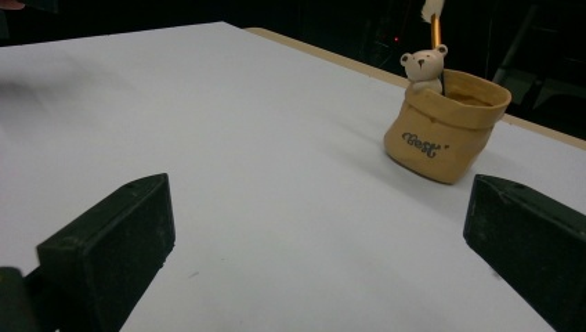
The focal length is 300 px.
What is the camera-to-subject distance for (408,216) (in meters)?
0.233

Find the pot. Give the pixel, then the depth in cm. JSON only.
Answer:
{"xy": [445, 125], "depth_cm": 23.4}

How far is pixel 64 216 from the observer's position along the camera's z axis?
0.688 feet

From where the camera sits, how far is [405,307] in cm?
17.4

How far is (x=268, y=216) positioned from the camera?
0.223 m

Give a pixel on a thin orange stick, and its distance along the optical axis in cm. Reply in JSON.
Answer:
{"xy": [436, 26], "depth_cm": 27.2}

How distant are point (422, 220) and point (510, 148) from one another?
6.68 inches

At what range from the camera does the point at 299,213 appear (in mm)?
228

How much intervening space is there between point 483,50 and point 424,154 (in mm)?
1596

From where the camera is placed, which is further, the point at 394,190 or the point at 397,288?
the point at 394,190

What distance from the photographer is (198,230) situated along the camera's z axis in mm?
209

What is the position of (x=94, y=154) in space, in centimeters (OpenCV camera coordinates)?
(-17.8, -1.0, 26.8)

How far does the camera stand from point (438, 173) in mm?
258

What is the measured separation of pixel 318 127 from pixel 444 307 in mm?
208

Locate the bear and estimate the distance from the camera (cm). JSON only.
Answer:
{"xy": [423, 67], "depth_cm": 23.0}

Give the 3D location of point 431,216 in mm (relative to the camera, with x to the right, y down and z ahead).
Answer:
(109, 40, 234)

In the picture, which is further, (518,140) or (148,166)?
(518,140)

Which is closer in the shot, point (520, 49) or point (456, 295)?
point (456, 295)

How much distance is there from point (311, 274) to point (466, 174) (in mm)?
184

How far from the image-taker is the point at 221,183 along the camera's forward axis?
0.815 feet
